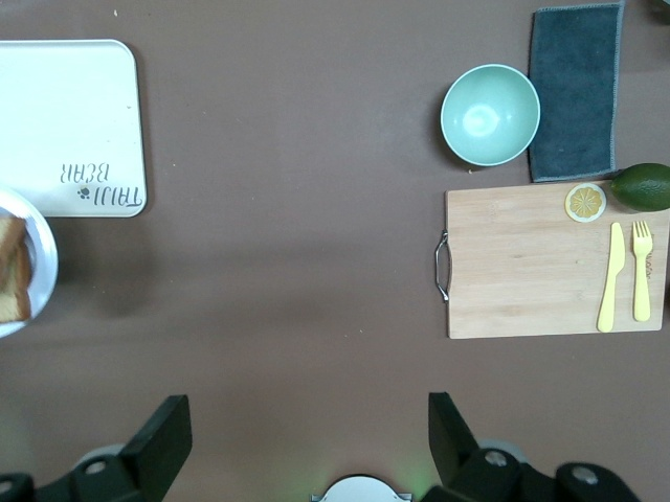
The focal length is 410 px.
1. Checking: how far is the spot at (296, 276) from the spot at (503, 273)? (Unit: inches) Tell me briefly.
Best guess: 12.7 inches.
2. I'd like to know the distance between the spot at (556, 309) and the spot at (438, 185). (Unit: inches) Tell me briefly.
The distance is about 10.6 inches.
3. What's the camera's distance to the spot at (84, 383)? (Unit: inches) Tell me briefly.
27.9 inches or so.
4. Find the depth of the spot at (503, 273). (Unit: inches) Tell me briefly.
Looks like 24.6 inches.
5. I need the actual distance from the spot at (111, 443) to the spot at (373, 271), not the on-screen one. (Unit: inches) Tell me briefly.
It comes to 22.5 inches.
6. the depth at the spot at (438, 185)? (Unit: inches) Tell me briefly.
Roughly 24.3 inches.
